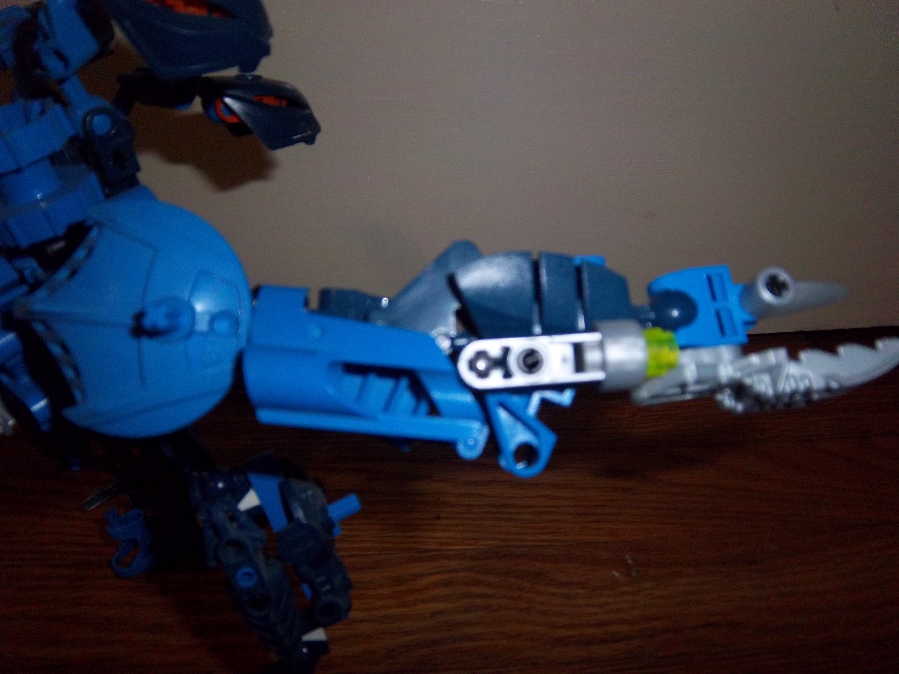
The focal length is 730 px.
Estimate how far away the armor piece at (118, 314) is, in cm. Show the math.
Endpoints: (135, 191), (135, 437)
Physical size ~ 4.8 cm
Size in pixels = 437 - 191 = 246 px
Distance from the camera = focal length * physical size / size in pixels = 730 * 4.8 / 246 = 14.2 cm
